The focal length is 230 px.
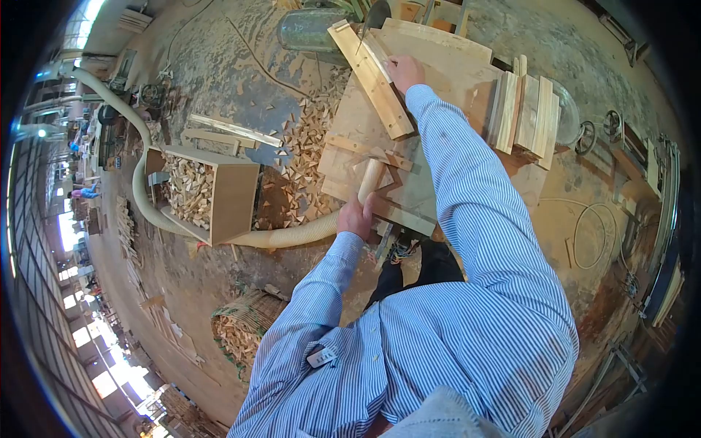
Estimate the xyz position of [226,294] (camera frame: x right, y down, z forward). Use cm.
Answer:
(-135.3, 79.1, 206.0)

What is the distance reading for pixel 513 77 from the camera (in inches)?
13.28

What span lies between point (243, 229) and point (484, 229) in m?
1.64

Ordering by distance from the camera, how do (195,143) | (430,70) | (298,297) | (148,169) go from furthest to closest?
(195,143) > (148,169) > (430,70) > (298,297)

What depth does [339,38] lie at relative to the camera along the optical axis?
498 millimetres

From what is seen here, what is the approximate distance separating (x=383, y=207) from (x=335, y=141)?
217 mm

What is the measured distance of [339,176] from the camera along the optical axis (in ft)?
1.99

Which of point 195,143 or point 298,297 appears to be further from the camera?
point 195,143

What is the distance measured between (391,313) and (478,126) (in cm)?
49.5

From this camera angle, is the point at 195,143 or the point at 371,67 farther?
the point at 195,143

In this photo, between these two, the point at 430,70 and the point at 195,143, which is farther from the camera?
the point at 195,143

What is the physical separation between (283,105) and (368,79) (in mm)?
1233

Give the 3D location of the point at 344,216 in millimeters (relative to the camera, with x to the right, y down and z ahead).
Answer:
(-19, -12, 556)

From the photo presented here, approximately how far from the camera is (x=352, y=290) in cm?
160.8

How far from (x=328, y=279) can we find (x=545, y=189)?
1.52 m

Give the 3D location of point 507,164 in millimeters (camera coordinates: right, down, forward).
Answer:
(409, -149, 475)

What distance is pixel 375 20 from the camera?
501 mm

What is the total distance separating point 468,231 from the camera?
27.0 cm

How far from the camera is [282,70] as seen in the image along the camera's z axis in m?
1.45

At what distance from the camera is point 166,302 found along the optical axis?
2.60 meters

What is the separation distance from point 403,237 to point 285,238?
0.93m

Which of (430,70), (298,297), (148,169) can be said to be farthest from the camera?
(148,169)

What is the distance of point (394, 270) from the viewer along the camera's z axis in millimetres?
1383
